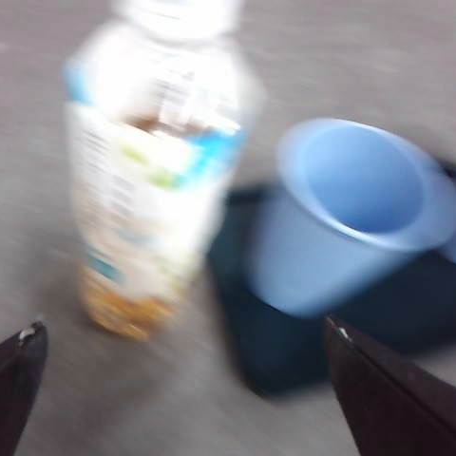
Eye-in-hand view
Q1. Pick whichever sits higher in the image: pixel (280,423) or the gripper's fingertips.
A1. the gripper's fingertips

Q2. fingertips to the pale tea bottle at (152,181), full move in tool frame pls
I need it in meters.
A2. left by 0.013 m, up by 0.034 m, forward by 0.039 m

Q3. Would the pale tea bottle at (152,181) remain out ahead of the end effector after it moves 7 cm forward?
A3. no

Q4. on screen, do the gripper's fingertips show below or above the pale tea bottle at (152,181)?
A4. below

